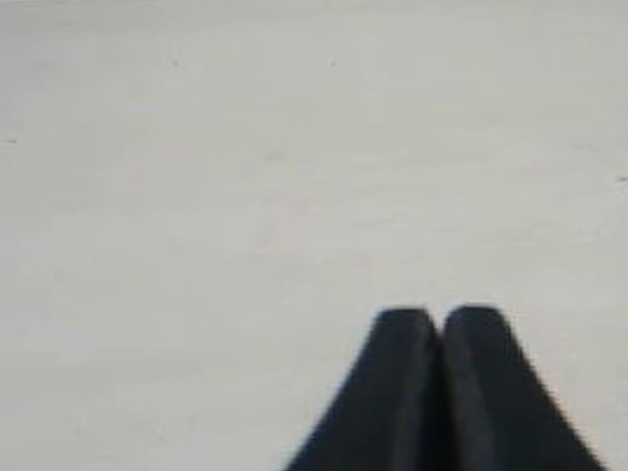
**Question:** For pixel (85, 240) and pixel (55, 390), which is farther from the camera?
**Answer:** Pixel (85, 240).

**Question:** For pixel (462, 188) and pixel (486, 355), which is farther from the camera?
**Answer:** Pixel (462, 188).

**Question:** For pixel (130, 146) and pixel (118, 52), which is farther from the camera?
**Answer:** Pixel (118, 52).

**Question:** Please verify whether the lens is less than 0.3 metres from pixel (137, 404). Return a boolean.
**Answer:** False

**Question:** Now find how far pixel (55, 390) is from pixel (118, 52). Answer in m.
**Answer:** ~0.259 metres

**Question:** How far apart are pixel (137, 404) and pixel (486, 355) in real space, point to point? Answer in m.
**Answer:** Estimated: 0.308 metres.

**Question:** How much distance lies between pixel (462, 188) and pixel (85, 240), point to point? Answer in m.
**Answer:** It comes to 0.156 metres.

